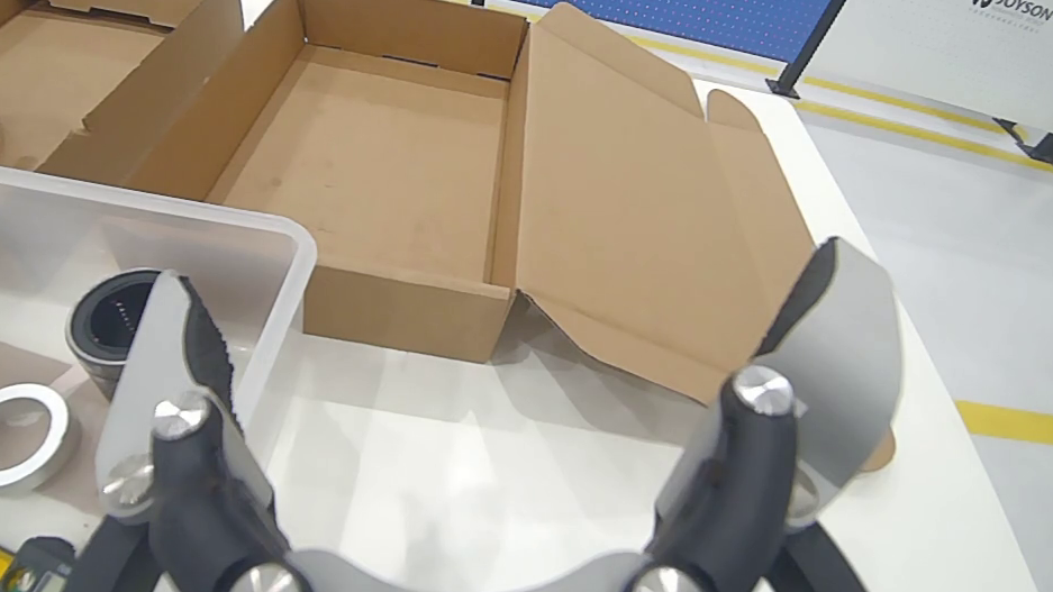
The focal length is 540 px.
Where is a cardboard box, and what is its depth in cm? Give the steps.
Pixel: (461, 160)
Edges: (98, 110), (808, 233)
Size in the image = sqrt((808 - 98)^2 + (233 - 110)^2) = 721 px
Actual size: about 52.8 cm
Distance from the camera = focal length * actual size / size in the image = 540 * 52.8 / 721 = 39.5 cm
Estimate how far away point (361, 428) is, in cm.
28.0
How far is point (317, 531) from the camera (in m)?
0.24
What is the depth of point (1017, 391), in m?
1.39
